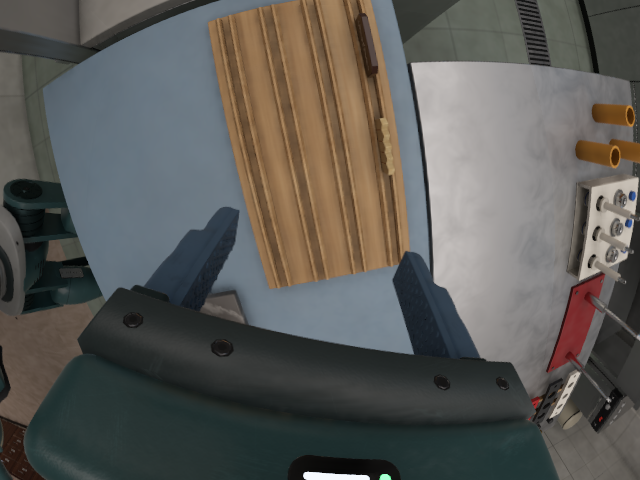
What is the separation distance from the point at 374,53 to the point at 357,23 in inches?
2.16

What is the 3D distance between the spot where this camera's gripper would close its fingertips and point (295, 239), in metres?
0.26

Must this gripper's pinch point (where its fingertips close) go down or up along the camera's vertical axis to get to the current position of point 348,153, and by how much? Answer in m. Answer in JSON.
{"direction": "up", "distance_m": 0.111}

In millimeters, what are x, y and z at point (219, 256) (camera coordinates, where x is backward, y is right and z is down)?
(-121, -42, 7)

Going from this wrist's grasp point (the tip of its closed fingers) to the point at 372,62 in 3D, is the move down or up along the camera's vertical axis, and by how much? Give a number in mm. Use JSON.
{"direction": "up", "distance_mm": 206}

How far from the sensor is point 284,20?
1.001ft

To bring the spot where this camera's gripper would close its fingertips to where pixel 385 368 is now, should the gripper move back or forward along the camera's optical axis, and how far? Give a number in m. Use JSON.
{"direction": "back", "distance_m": 0.091}

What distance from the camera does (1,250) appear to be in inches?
14.48

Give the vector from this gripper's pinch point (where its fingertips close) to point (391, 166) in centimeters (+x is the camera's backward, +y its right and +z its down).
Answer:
(-19.4, 8.6, -9.2)

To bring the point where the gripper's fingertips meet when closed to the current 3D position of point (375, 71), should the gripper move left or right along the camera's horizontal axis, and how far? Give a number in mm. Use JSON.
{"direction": "right", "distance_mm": 64}

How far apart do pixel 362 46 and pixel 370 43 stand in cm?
2.6

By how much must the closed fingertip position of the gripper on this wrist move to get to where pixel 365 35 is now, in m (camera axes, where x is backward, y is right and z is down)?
(-0.131, 0.052, -0.237)

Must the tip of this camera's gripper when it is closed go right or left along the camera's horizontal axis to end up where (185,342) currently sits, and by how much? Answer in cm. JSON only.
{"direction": "left", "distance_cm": 2.7}

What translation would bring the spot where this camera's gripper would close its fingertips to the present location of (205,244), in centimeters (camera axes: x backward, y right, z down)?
(4.5, -4.4, -0.2)

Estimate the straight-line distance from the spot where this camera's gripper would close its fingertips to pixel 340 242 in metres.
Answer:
0.26

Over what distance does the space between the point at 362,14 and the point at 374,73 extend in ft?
0.25

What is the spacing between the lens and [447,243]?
1.419 feet

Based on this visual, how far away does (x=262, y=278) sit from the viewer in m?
0.44

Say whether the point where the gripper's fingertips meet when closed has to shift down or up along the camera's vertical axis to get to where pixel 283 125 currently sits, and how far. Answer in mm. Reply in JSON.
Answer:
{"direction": "up", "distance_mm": 143}

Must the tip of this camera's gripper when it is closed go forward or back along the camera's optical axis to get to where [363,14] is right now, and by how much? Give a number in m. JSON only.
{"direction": "forward", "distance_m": 0.125}
